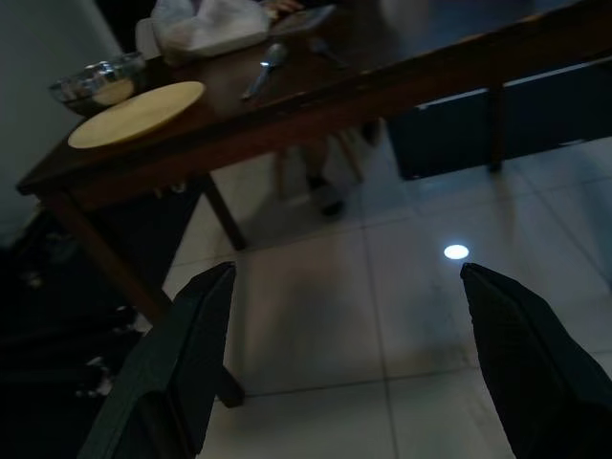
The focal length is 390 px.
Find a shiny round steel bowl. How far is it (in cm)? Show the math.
Position in the image: (105, 83)
Opposite edges: (63, 103), (144, 65)
Size in pixels = √((144 - 63)² + (103 - 65)²) = 89 px
Actual size ≈ 16.1 cm
Distance = focal length × actual size / size in pixels = 390 × 16.1 / 89 = 70.6 cm
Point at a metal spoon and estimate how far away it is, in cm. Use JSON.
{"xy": [274, 56], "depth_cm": 64.8}
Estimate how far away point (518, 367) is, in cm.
8.2
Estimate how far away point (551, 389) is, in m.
0.07
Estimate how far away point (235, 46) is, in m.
0.83
